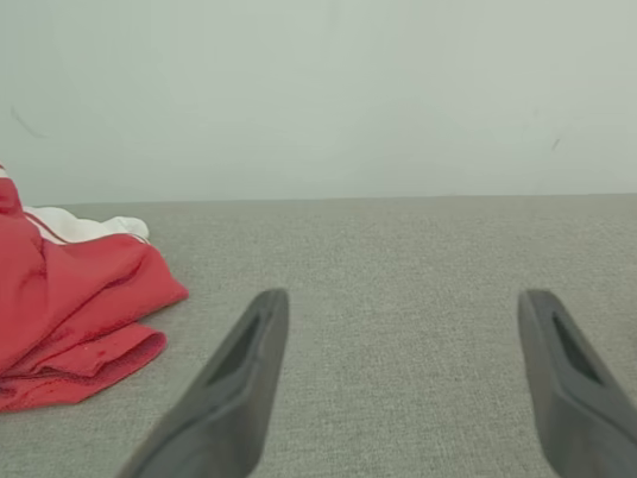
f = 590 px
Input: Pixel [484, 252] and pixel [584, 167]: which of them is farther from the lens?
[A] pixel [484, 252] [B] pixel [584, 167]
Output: B
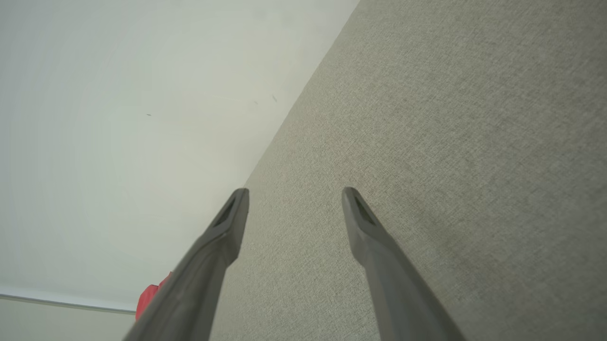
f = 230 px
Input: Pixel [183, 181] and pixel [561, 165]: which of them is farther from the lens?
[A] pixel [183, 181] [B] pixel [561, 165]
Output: A
